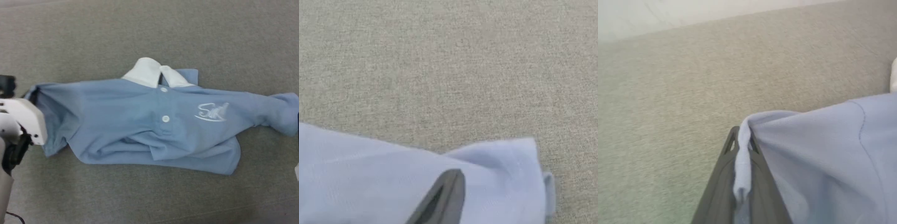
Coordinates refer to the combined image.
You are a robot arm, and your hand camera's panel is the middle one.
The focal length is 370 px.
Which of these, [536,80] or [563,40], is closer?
[536,80]

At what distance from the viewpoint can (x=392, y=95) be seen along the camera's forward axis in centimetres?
23.6

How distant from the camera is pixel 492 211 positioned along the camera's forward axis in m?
0.15

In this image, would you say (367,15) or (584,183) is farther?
(367,15)

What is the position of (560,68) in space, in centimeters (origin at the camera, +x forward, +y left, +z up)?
(24.5, -7.6, 3.1)

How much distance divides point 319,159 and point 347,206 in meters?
0.02

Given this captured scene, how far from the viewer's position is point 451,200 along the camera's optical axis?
0.09m

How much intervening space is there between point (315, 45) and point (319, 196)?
5.94 inches

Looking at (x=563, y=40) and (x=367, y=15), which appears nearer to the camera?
(x=563, y=40)

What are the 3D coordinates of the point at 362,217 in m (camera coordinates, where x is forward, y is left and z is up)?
(0.148, 0.032, -0.041)

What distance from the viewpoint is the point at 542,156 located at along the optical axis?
0.646 ft

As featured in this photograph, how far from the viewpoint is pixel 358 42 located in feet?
0.90

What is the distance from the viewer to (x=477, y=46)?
0.26 meters

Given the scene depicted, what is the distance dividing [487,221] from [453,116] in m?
0.08

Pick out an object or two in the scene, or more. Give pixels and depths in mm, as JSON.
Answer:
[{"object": "free sleeve", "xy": [482, 222], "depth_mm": 149}]

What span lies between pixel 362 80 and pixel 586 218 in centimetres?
15.8

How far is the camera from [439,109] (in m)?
0.23

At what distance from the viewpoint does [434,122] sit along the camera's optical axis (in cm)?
21.8
